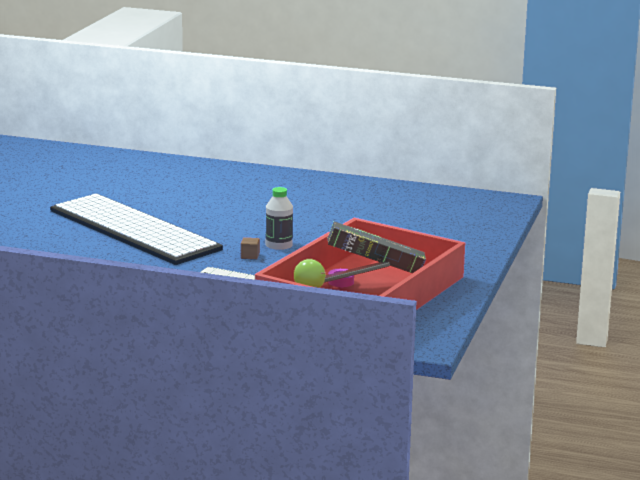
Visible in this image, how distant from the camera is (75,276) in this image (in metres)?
2.745

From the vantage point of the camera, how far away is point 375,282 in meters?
3.371

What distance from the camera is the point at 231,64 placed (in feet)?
13.148

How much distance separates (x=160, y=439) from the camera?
2805 millimetres

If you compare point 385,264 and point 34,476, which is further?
point 385,264

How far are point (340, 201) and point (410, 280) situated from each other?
0.662 metres

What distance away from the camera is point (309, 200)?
3833 millimetres

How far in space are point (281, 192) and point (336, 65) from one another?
264.1 centimetres

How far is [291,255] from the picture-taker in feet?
10.841

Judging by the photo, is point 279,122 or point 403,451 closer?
point 403,451

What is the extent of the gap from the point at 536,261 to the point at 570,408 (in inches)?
37.70

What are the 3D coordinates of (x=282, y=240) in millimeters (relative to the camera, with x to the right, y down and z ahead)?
(-79, 1, 3534)

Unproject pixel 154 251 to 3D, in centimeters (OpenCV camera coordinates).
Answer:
(-34.4, 2.4, 348.4)

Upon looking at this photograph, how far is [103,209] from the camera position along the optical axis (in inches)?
145.86

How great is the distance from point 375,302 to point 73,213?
1.259m

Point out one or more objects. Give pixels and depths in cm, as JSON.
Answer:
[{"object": "bottle", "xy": [279, 220], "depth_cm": 351.7}, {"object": "cube", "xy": [250, 248], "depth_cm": 347.6}]

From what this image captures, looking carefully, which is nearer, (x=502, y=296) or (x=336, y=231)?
(x=336, y=231)

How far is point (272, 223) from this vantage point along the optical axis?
11.560ft
